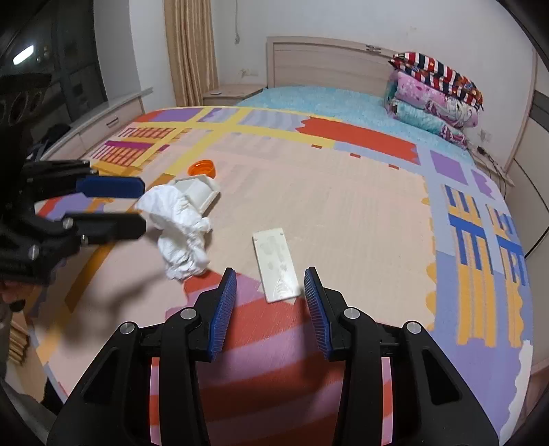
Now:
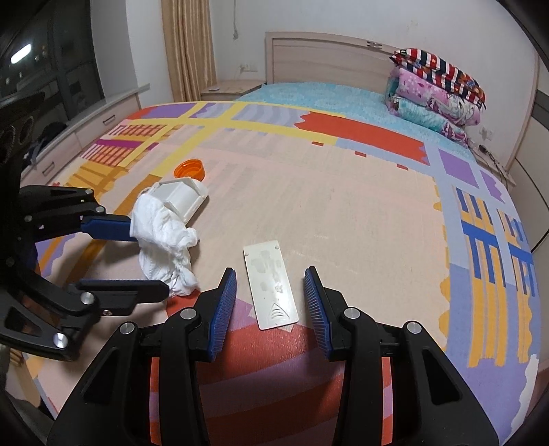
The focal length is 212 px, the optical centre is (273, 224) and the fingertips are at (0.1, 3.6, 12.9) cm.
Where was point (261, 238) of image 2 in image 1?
[268, 226]
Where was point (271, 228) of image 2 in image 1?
[276, 219]
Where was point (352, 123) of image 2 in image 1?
[350, 127]
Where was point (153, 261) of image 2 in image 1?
[172, 244]
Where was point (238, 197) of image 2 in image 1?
[246, 194]
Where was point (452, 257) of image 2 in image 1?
[438, 245]
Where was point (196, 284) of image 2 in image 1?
[209, 265]
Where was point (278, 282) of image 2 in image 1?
[282, 261]
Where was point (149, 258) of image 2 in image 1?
[169, 242]
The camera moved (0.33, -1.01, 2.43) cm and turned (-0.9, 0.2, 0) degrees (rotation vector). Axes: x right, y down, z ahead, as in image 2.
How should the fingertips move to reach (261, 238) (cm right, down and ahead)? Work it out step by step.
In image 1: (268, 226)
Lens distortion: small
With the camera's turn undone = (268, 226) rotated by (0.9, -0.2, 0) degrees = (267, 223)
Shift in y = 223 − 238 = -15 px
Pixels from centre = 223 − 224 = -1 px
Depth = (focal length × move down − pixels from centre × move ahead) / shift = (212 × (-1.01) − (-1) × 2.43) / (-15) = (-214.12 − (-2.43)) / (-15) = -211.69 / (-15) = 14.1 cm
Right of the camera = (x − centre x) × depth / focal length = (261 − 273) × 14.1 / 212 = -0.8 cm
Down from the camera = (y − centre y) × depth / focal length = (238 − 224) × 14.1 / 212 = 0.9 cm
Offset = (right, down, depth) − fingertips = (-0.8, 0.9, 14.1) − (0.1, 3.6, 12.9) = (-0.9, -2.7, 1.2) cm
Would closing now pinch that exact spot? no
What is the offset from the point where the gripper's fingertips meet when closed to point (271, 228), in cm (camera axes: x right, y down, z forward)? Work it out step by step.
In image 1: (276, 219)
Lens distortion: small
With the camera's turn undone = (276, 219) rotated by (0.9, -0.2, 0) degrees = (275, 216)
Shift in y = 216 − 228 = -12 px
Pixels from centre = 216 − 224 = -8 px
Depth = (focal length × move down − pixels from centre × move ahead) / shift = (212 × (-1.01) − (-8) × 2.43) / (-12) = (-214.12 − (-19.44)) / (-12) = -194.68 / (-12) = 16.2 cm
Right of the camera = (x − centre x) × depth / focal length = (271 − 273) × 16.2 / 212 = -0.2 cm
Down from the camera = (y − centre y) × depth / focal length = (228 − 224) × 16.2 / 212 = 0.3 cm
Offset = (right, down, depth) − fingertips = (-0.2, 0.3, 16.2) − (0.1, 3.6, 12.9) = (-0.3, -3.3, 3.3) cm
Would closing now pinch that exact spot? no
